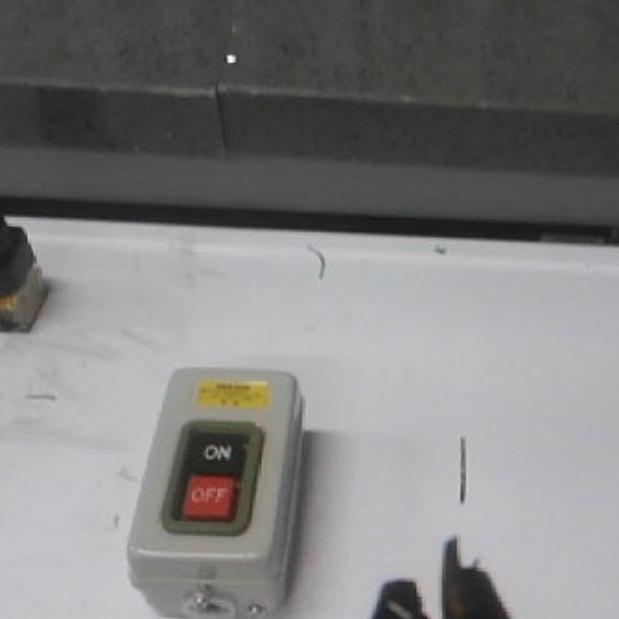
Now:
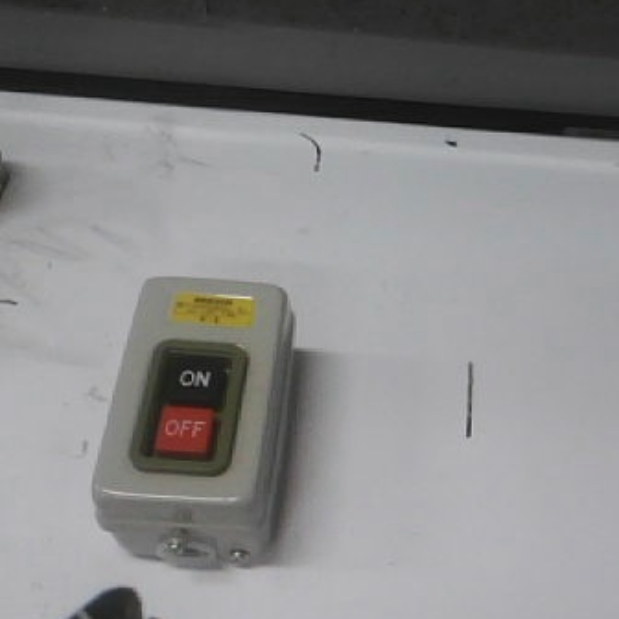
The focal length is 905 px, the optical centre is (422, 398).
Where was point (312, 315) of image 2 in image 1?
[318, 400]
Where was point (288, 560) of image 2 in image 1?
[301, 616]
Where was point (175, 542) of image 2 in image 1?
[200, 597]
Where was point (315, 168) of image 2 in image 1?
[320, 276]
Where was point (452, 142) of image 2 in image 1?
[441, 250]
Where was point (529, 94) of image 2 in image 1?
[507, 208]
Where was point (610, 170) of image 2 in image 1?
[581, 271]
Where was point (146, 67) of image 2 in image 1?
[170, 194]
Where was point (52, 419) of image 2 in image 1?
[87, 497]
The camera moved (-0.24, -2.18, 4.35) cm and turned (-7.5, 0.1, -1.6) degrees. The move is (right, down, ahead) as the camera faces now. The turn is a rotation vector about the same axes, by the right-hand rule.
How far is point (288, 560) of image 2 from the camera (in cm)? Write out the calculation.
Match in image 1: (301, 616)
Lens distortion: small
Corrected for the turn = (301, 616) rotated by (7.5, -0.1, 1.6) degrees = (298, 490)
Parallax in y = 490 - 560 = -70 px
Pixels from centre = 490 - 398 = 92 px
Depth = (focal length × move down - pixels from centre × move ahead) / parallax = (905 × (-2.18) - 92 × 4.35) / (-70) = (-1972.9 - 400.2) / (-70) = -2373.1 / (-70) = 33.9 cm
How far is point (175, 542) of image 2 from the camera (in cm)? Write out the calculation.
Match in image 1: (200, 597)
Lens distortion: small
Corrected for the turn = (200, 597) rotated by (7.5, -0.1, 1.6) degrees = (199, 470)
Parallax in y = 470 - 542 = -72 px
Pixels from centre = 470 - 398 = 72 px
Depth = (focal length × move down - pixels from centre × move ahead) / parallax = (905 × (-2.18) - 72 × 4.35) / (-72) = (-1972.9 - 313.2) / (-72) = -2286.1 / (-72) = 31.8 cm
